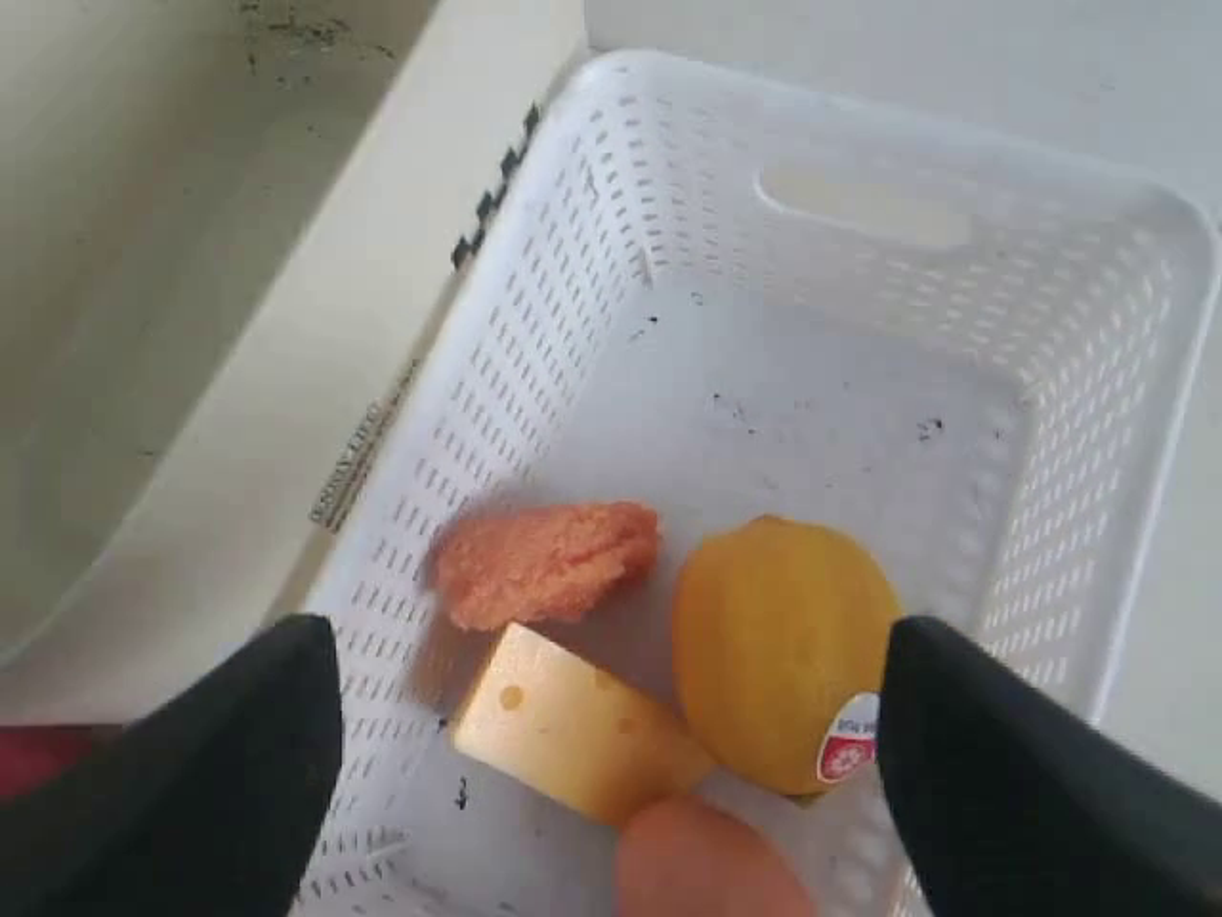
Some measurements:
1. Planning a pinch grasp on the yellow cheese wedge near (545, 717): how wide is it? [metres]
0.031
